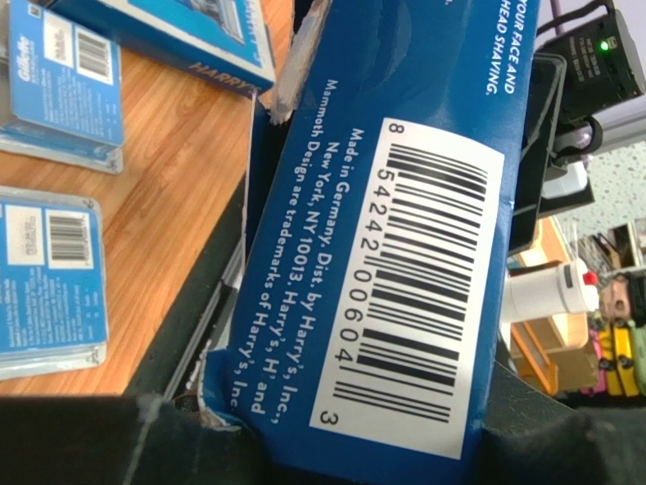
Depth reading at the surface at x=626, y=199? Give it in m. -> about 2.402 m
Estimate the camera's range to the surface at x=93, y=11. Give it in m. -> about 0.353 m
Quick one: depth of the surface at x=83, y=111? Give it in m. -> about 0.343 m
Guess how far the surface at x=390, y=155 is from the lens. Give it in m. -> about 0.079 m
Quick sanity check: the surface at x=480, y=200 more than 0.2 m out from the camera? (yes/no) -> no
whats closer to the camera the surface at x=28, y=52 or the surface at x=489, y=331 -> the surface at x=489, y=331
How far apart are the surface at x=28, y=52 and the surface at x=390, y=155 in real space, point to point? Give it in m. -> about 0.319 m
